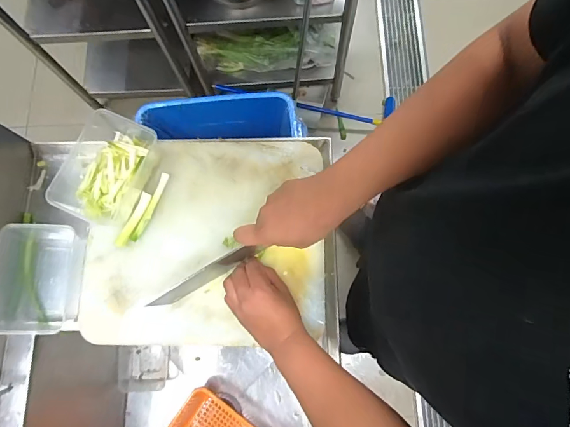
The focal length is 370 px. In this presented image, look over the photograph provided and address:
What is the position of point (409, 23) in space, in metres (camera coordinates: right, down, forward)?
(0.561, -0.860, 1.681)

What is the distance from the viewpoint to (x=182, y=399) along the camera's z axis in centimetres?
97.1

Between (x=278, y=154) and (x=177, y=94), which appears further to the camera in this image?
(x=177, y=94)

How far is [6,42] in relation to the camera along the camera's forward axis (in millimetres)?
1412

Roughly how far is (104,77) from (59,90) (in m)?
0.188

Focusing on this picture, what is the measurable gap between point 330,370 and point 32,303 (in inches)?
20.71

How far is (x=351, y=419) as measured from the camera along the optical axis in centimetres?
38.9

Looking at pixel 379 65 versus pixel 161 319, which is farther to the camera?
pixel 379 65

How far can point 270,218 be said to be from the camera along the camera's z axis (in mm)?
456

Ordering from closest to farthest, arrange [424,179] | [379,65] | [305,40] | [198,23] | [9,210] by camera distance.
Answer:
1. [424,179]
2. [9,210]
3. [198,23]
4. [305,40]
5. [379,65]

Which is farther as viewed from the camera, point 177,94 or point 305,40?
point 177,94

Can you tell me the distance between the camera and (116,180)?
0.607 meters

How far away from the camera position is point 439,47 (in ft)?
5.891

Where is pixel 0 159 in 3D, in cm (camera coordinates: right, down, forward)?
(-50.0, -9.6, 65.5)

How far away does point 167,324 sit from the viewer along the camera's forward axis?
0.584 metres

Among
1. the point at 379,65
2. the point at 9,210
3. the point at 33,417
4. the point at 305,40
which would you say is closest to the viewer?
the point at 9,210

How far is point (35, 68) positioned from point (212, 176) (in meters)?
1.315

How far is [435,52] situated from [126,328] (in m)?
1.842

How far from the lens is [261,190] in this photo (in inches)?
24.71

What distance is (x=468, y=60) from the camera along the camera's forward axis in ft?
1.212

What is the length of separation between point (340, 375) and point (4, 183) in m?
0.658

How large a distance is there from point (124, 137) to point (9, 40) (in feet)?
4.011

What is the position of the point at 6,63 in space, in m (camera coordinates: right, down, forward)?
(-1.072, -0.577, 1.434)
